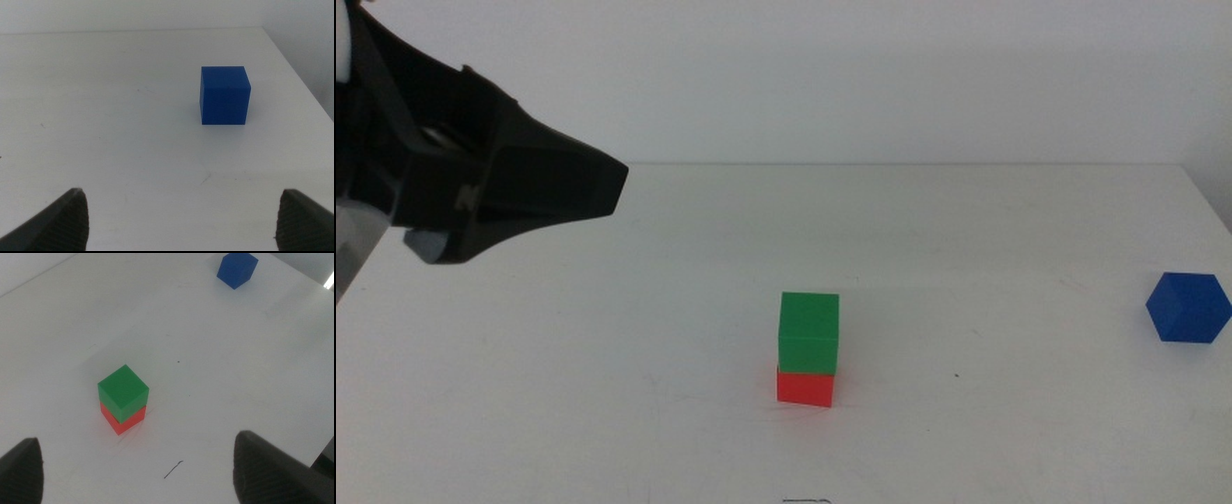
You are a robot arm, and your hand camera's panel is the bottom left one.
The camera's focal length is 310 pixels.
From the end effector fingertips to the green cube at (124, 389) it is 297 millimetres.
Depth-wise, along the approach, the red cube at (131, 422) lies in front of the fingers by 320 millimetres.
